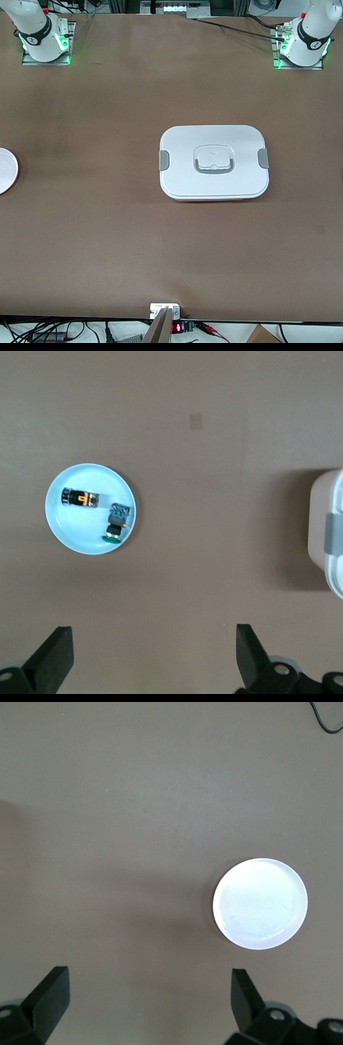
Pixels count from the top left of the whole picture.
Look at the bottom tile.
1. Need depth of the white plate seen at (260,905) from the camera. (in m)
0.558 m
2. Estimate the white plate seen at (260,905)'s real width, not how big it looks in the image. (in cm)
19.0 cm
